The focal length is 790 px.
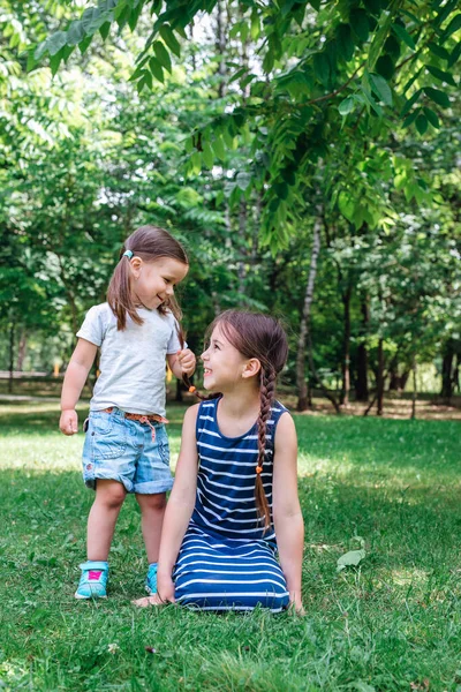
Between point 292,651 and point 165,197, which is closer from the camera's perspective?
point 292,651

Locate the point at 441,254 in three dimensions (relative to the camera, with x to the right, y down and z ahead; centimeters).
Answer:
(395, -171, 1473)

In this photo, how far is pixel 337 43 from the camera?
406cm

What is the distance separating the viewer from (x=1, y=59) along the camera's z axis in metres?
9.85

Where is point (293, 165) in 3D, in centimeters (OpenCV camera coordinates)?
(43, -125, 546)

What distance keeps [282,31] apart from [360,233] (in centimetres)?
1654

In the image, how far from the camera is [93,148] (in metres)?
12.3

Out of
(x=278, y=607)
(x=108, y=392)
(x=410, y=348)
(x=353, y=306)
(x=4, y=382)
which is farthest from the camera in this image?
(x=4, y=382)

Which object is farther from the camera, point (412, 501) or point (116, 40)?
point (116, 40)

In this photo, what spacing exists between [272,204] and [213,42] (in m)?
14.4

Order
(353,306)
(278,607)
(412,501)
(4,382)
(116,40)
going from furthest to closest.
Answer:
(4,382) > (353,306) > (116,40) > (412,501) > (278,607)

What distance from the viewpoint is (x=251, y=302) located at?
1507cm

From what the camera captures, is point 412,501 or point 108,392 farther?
point 412,501

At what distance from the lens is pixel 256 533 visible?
11.2ft

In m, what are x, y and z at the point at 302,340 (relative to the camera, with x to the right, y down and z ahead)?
(1.62, -0.12, 17.78)

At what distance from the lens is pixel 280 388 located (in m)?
3.49

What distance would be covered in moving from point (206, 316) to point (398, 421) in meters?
5.17

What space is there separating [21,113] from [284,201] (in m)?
4.67

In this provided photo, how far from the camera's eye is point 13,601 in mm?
3158

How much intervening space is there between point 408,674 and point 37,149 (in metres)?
10.1

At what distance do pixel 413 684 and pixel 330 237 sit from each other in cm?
1999

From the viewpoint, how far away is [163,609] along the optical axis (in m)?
3.01

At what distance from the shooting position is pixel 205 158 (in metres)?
5.28
